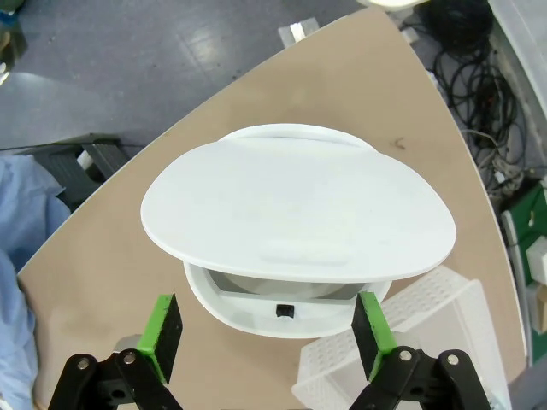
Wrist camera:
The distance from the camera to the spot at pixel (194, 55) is 44.1 inches.
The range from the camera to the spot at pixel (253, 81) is 11.3 inches.
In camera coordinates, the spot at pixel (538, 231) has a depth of 39.3 inches.
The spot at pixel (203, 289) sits 7.5 inches from the camera.
